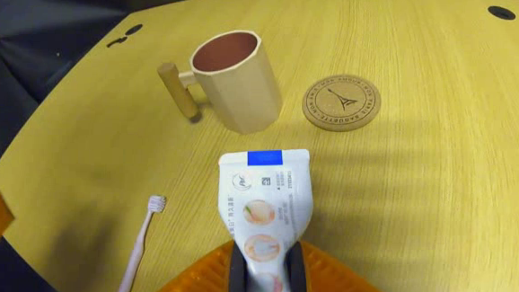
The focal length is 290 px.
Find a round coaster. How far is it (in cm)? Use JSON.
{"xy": [340, 101], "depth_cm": 33.0}
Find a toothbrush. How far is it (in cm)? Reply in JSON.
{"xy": [157, 201], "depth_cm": 28.7}
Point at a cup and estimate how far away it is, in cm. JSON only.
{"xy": [233, 75], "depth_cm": 27.6}
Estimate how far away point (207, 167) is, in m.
0.316
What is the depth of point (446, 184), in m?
0.224
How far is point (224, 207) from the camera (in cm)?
13.4
